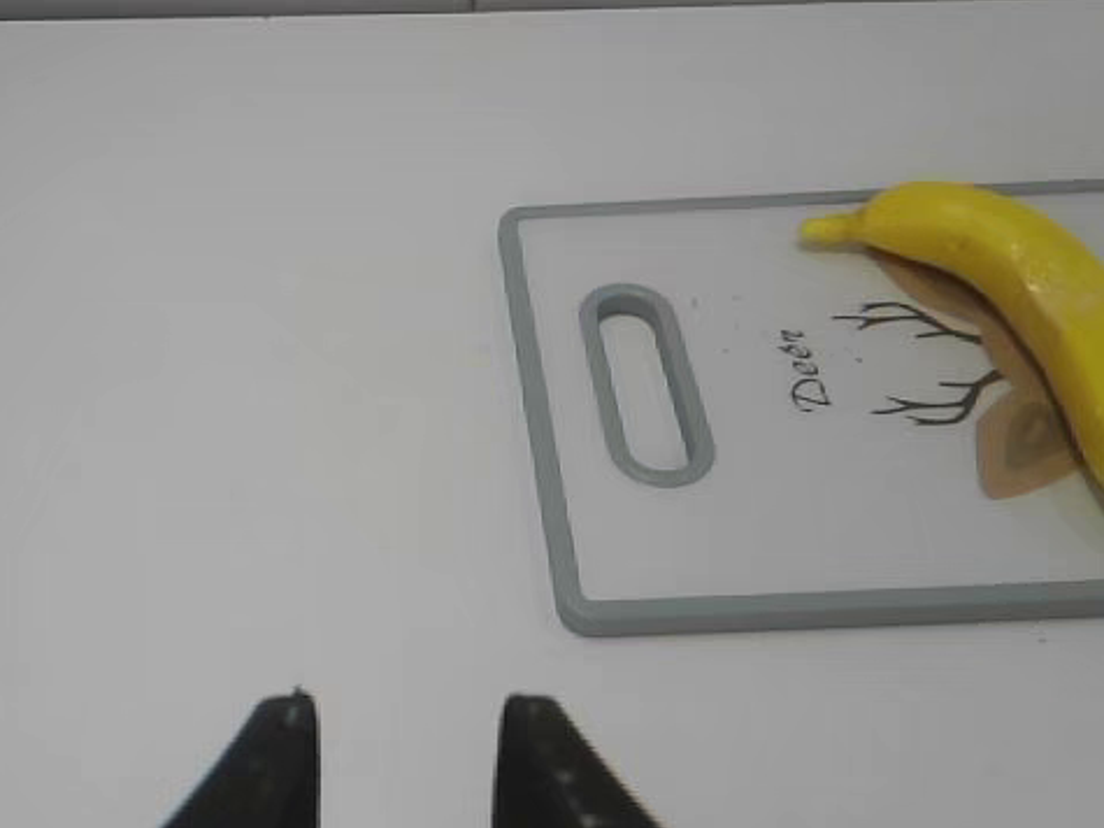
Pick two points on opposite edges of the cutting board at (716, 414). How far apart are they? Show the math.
Actual size ≈ 19.9 cm
Edges: (529, 423), (1049, 400)
Apparent size = √((1049 - 529)² + (423 - 400)²) = 521 px
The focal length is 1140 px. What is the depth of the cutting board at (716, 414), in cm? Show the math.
Depth = focal length × actual size / apparent size = 1140 × 19.9 / 521 = 43.5 cm
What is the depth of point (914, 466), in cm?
42.5
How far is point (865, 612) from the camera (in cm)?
38.8
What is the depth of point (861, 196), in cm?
52.5
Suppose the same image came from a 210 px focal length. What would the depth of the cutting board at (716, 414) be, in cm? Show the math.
Depth = focal length × actual size / apparent size = 210 × 19.9 / 521 = 8.0 cm
